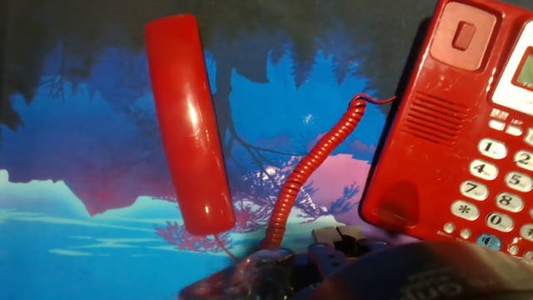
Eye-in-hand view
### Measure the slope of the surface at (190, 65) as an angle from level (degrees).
11°

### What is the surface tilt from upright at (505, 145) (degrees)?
81°

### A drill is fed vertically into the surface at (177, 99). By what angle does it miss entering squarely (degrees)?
4°

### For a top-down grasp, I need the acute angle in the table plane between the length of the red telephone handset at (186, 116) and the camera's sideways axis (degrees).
79°

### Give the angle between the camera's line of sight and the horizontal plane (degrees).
88°

